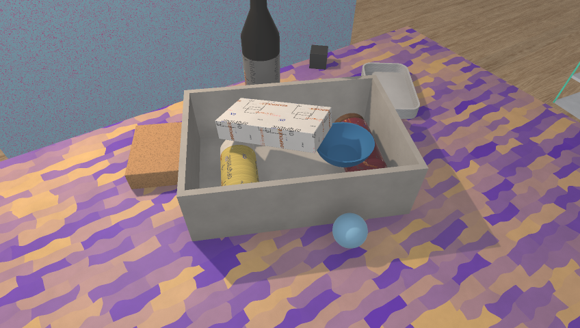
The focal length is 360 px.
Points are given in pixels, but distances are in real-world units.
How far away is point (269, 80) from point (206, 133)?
0.17 meters

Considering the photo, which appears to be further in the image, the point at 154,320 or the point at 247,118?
the point at 247,118

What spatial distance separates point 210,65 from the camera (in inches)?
45.34

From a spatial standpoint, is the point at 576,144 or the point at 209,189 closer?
the point at 209,189

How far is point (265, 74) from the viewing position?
737 millimetres

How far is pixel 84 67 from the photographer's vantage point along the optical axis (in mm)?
952

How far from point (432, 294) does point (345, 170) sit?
246mm

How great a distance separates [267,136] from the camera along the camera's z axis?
600 mm

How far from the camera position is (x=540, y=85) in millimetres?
2249

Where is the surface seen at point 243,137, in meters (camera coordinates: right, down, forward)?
(-0.079, -0.045, 0.622)

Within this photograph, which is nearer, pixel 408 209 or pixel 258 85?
pixel 408 209

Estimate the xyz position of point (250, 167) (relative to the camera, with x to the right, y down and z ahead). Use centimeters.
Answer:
(-6.9, 0.7, 63.9)

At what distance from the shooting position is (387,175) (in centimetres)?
55.9

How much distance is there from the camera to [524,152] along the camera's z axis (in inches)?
29.90

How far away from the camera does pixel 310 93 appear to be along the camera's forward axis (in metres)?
0.73

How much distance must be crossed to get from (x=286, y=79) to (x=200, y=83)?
371 mm

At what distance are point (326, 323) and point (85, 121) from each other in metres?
0.90

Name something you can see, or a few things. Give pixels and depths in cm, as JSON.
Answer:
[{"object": "box", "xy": [154, 156], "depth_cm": 68.6}, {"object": "block", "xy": [318, 57], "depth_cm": 94.2}, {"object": "ball", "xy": [349, 230], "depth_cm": 56.4}]
